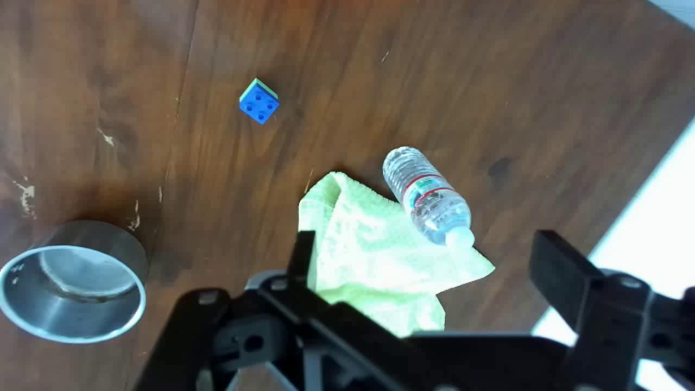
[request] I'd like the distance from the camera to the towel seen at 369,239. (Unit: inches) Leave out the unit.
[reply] 22.7
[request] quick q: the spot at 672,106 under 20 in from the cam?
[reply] no
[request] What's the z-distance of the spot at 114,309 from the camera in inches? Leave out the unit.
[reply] 21.8
